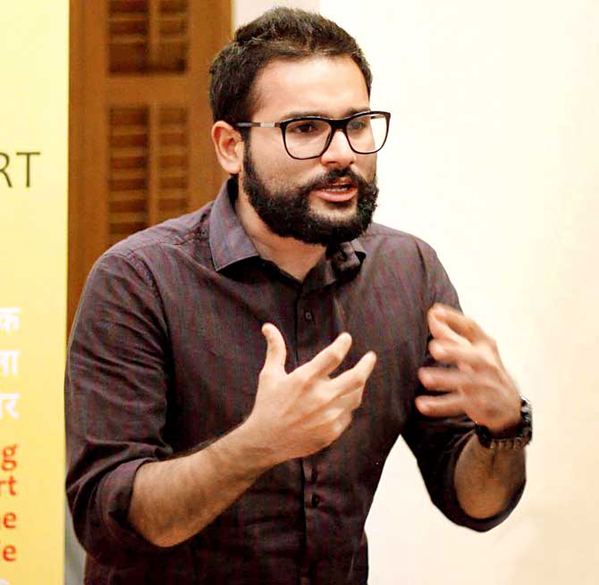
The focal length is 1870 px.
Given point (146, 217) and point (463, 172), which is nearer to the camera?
point (463, 172)

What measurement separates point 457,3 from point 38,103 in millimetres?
1012

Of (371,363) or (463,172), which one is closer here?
(371,363)

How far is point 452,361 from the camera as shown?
2.54 m

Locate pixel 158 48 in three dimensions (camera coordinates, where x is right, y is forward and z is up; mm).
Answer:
(-416, 5523, 722)

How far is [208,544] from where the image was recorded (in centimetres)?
282

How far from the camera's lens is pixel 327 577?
2.91 metres

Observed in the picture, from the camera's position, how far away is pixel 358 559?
306cm

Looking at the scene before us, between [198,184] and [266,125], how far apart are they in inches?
98.1

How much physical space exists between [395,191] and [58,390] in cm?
95

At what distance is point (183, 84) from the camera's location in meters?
5.46

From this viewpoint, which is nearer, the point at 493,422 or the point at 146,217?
the point at 493,422

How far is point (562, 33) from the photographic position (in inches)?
165

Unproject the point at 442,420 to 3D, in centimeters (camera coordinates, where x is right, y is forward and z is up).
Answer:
(24, 312, -21)

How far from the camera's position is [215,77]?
3.25 meters

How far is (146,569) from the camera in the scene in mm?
2812

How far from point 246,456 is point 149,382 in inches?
16.2

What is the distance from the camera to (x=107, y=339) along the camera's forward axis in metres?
2.76

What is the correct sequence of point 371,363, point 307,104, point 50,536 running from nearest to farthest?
point 371,363 < point 307,104 < point 50,536

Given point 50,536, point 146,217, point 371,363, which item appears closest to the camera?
point 371,363

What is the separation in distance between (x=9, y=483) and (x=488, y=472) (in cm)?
167

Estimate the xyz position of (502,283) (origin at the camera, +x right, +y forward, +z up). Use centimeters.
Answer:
(47, 436, 2)

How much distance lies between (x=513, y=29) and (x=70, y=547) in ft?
6.74
